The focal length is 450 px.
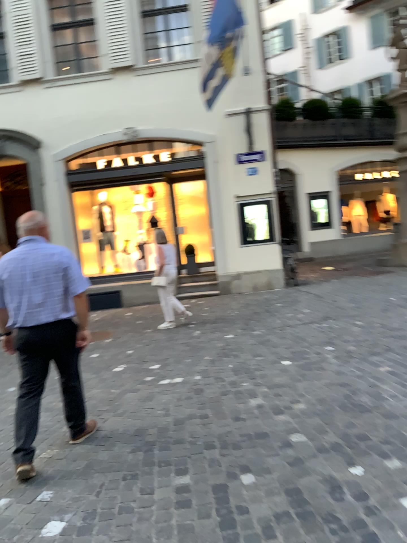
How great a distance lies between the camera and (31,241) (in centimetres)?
301

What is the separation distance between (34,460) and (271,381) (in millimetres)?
1967

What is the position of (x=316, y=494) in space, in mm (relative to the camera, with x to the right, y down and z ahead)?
(567, 1145, 2260)

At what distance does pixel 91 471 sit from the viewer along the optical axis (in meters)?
2.80

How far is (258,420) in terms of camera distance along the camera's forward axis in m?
3.19

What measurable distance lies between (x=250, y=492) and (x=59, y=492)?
1.11 meters

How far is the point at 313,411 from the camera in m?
3.20

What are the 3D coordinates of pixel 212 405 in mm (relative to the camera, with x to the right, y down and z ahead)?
(75, 1110, 3592)

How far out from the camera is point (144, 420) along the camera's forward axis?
3484 millimetres

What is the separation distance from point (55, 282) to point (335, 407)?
2.13m

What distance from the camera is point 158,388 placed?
13.8ft

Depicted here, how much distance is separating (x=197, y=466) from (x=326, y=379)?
157 cm

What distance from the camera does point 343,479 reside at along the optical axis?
2352 mm

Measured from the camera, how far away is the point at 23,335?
2.89 m

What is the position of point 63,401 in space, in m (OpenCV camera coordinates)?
(-0.99, 0.96, 3.22)

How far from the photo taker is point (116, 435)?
3275mm
